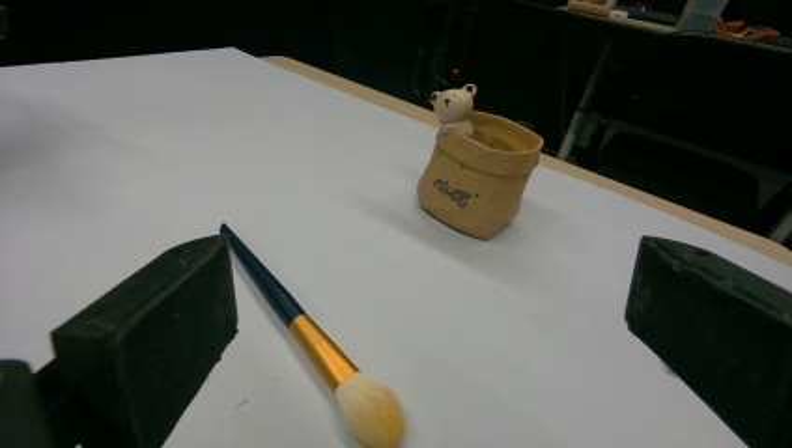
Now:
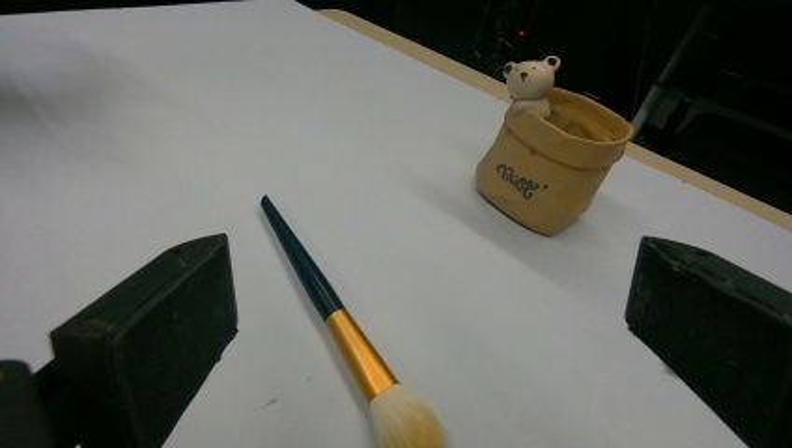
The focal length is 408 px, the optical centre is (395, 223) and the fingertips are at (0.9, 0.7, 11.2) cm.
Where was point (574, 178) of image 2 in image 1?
[499, 185]
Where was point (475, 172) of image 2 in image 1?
[416, 190]
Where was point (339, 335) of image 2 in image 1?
[301, 336]
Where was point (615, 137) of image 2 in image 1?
[530, 148]
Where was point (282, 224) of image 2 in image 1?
[242, 247]
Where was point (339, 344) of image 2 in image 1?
[302, 345]
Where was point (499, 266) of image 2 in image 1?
[444, 268]
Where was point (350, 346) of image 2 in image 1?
[313, 345]
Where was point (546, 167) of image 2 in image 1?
[475, 177]
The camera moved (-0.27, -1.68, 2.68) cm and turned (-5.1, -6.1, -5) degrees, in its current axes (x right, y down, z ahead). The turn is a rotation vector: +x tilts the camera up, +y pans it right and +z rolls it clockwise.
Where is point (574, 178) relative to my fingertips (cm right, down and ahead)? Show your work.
Match in image 1: (499, 185)
Lens distortion: small
With the camera's turn undone = (499, 185) rotated by (5.1, 6.1, 5) degrees = (553, 158)
Parallax in x = 553 − 574 = -21 px
Pixels from centre = 553 − 395 = 158 px
Depth = (focal length × move right − pixels from centre × move ahead) ÷ parallax = (408 × (-0.27) − 158 × 2.68) ÷ (-21) = (-110.16 − 423.44) ÷ (-21) = -533.6 ÷ (-21) = 25.4 cm
Right of the camera = (x − centre x) × depth ÷ focal length = (574 − 395) × 25.4 ÷ 408 = 11.1 cm
Down from the camera = (y − centre y) × depth ÷ focal length = (178 − 223) × 25.4 ÷ 408 = -2.8 cm
From the fingertips = (right, down, depth) − fingertips = (11.1, -2.8, 25.4) − (0.9, 0.7, 11.2) = (10.2, -3.5, 14.2) cm
Is that point where the fingertips would close? no
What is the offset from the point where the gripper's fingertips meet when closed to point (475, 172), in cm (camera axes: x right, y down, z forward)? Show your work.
Match in image 1: (416, 190)
Lens distortion: small
With the camera's turn undone = (416, 190) rotated by (5.1, 6.1, 5) degrees = (465, 156)
Parallax in y = 156 − 172 = -16 px
Pixels from centre = 156 − 223 = -67 px
Depth = (focal length × move down − pixels from centre × move ahead) ÷ parallax = (408 × (-1.68) − (-67) × 2.68) ÷ (-16) = (-685.44 − (-179.56)) ÷ (-16) = -505.88 ÷ (-16) = 31.6 cm
Right of the camera = (x − centre x) × depth ÷ focal length = (475 − 395) × 31.6 ÷ 408 = 6.2 cm
Down from the camera = (y − centre y) × depth ÷ focal length = (172 − 223) × 31.6 ÷ 408 = -4.0 cm
From the fingertips = (right, down, depth) − fingertips = (6.2, -4.0, 31.6) − (0.9, 0.7, 11.2) = (5.3, -4.7, 20.4) cm
Is that point where the fingertips would close? no
